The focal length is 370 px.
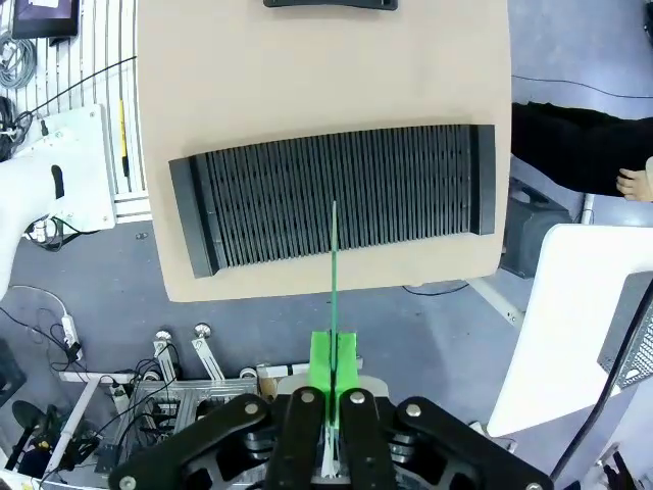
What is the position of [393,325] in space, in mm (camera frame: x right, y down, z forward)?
(325, 343, 1732)

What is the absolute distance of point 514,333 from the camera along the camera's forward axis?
6.175ft

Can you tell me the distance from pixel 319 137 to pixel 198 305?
1.247m

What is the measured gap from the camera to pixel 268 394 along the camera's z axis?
1715 mm

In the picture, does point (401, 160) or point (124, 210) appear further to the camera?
point (124, 210)

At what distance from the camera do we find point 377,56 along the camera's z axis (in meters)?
0.490

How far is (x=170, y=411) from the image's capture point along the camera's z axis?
1.484m

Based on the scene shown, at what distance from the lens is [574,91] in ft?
4.723

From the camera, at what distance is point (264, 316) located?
63.40 inches

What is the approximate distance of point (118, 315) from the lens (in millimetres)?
1508

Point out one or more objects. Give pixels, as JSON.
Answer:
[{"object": "slotted rack", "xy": [337, 193]}]

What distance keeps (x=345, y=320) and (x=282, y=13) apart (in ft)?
4.603

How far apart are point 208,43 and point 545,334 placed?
2.940 feet

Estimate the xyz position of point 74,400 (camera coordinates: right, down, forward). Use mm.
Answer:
(-1478, 859, 1661)

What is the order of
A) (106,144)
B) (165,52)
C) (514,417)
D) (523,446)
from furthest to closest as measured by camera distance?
(523,446)
(514,417)
(106,144)
(165,52)

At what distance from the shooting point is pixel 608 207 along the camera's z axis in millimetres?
1701

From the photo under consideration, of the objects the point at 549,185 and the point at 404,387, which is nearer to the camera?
the point at 549,185

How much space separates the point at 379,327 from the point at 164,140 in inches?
56.10
